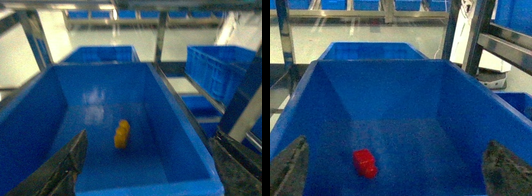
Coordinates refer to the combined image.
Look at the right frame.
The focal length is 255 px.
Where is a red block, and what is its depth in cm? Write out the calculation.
Position in the image: (364, 163)
Opposite edges: (361, 149), (368, 178)
Apparent size = √((368 - 361)² + (178 - 149)²) = 30 px
Physical size ≈ 5.7 cm
Distance from the camera = focal length · physical size / apparent size = 255 · 5.7 / 30 = 48.5 cm
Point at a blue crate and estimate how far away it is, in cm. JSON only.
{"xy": [521, 140], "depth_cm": 35.1}
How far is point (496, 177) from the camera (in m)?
0.09
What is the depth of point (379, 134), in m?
0.63
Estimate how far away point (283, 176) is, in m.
0.08
